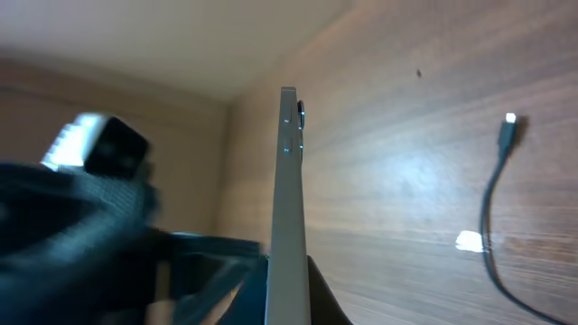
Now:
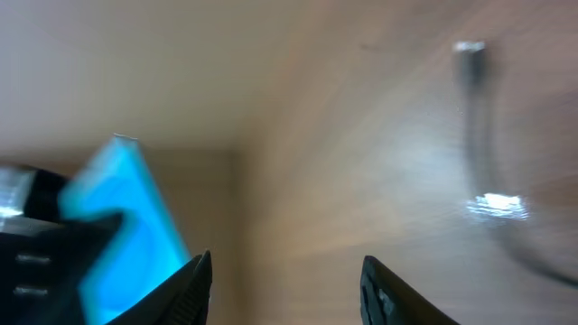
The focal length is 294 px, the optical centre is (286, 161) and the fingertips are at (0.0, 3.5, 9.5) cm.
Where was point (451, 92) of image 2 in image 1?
[476, 143]
